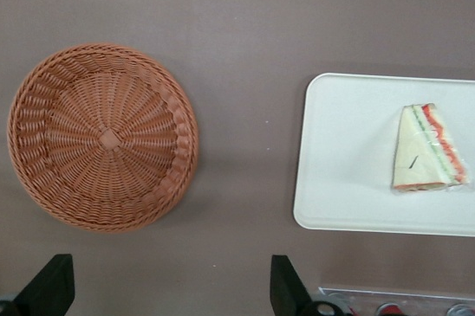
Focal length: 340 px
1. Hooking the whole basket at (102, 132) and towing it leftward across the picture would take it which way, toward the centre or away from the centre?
away from the centre
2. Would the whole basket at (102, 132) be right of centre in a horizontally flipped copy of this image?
yes
